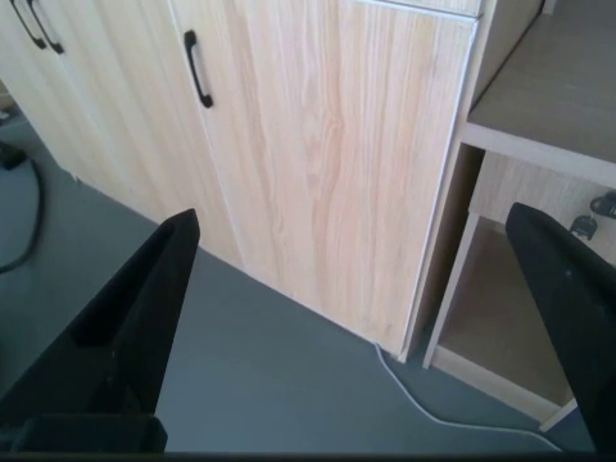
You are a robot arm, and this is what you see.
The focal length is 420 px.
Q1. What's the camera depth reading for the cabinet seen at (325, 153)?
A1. 617 millimetres.

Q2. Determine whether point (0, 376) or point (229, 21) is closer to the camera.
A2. Point (229, 21).

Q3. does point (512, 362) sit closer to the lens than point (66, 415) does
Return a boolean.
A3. False

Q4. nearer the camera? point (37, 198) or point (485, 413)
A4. Point (485, 413).

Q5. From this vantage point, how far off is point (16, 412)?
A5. 69 millimetres.

